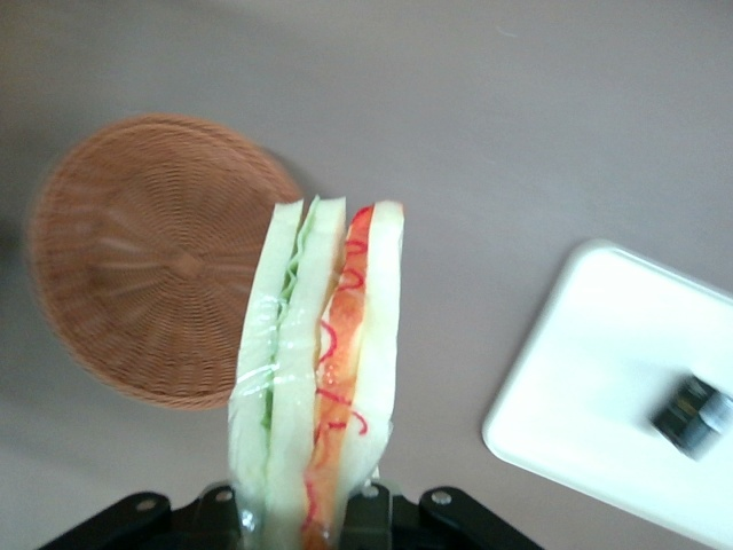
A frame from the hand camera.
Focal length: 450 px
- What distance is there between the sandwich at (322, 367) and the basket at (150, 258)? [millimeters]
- Approx. 432 mm.
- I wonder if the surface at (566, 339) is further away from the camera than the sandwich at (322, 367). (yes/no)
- Yes.
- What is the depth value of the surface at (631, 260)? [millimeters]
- Approx. 462 mm.
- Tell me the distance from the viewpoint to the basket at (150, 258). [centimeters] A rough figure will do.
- Approx. 48 cm.
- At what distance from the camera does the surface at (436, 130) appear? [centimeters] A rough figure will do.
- Approx. 45 cm.
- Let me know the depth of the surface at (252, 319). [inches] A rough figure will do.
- Approx. 5 in.
